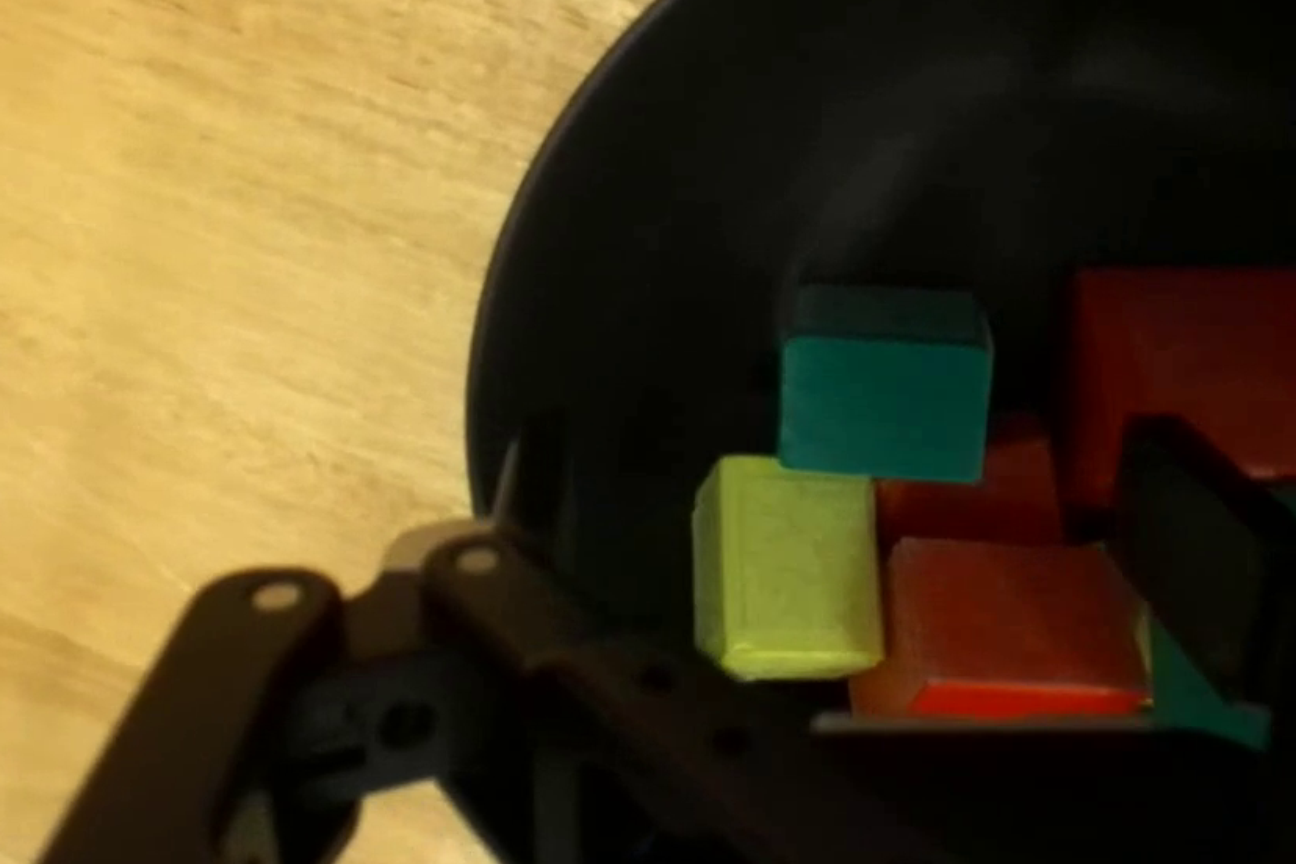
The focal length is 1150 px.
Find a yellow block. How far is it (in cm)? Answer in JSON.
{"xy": [802, 565], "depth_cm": 19.0}
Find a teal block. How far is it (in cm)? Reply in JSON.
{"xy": [886, 409], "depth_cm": 18.9}
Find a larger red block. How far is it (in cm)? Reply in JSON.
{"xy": [1235, 373], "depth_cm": 17.8}
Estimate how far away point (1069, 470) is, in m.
0.200
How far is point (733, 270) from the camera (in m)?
0.208
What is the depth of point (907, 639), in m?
0.186
